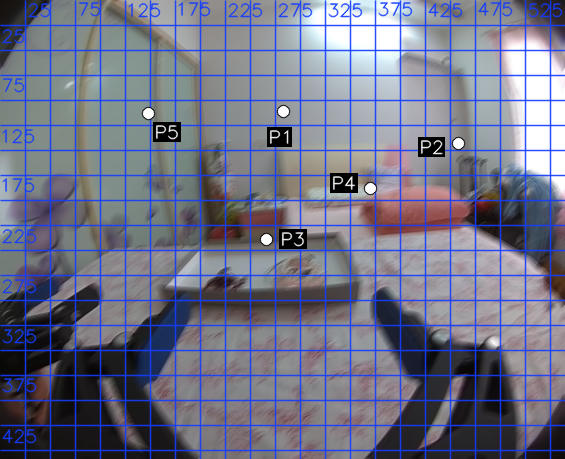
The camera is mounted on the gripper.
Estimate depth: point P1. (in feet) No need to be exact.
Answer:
7
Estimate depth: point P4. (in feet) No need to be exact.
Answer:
7
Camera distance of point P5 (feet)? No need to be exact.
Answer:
4
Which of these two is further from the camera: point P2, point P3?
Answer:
point P2
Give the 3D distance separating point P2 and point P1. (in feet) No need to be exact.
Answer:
8
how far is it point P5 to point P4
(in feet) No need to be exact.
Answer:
7
